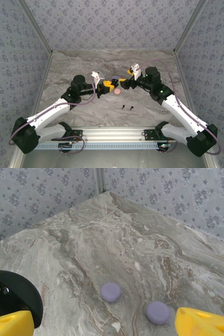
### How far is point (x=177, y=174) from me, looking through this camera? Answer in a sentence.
The camera is 0.556 metres from point (x=177, y=174).

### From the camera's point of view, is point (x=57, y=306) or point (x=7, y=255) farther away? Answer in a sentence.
Point (x=7, y=255) is the farther one.

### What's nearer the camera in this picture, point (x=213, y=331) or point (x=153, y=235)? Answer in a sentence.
That's point (x=213, y=331).

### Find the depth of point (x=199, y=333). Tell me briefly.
Depth: 0.075 metres.

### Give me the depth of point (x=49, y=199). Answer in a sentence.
Its depth is about 0.728 metres.

